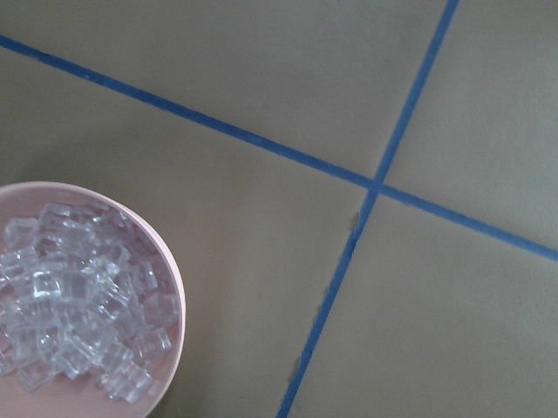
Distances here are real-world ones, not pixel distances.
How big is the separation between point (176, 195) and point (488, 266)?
0.305m

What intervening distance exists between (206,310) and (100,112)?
21.1cm

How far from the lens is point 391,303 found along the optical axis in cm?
38.7

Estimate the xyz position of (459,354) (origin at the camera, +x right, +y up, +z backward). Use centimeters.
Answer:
(17.3, -14.3, -39.0)

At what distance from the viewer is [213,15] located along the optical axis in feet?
1.230

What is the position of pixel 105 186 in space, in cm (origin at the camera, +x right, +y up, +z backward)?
(-16.4, 2.0, -38.1)

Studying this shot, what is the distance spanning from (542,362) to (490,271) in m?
0.106

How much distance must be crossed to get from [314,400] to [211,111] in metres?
0.295

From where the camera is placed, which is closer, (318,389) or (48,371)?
(48,371)

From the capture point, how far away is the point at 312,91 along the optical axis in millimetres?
378

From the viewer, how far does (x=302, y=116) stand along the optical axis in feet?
1.243

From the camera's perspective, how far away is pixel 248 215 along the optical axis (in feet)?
1.255

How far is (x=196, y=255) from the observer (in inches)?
15.10

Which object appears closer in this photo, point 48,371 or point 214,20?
point 48,371

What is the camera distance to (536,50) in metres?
0.378

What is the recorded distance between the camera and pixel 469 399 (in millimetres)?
392

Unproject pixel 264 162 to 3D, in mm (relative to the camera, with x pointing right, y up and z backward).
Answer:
(-15, 43, -380)

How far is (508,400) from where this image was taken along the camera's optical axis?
393 millimetres

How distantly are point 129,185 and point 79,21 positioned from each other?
0.159 m

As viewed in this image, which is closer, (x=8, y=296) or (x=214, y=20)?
(x=8, y=296)

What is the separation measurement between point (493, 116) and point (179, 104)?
0.297 metres
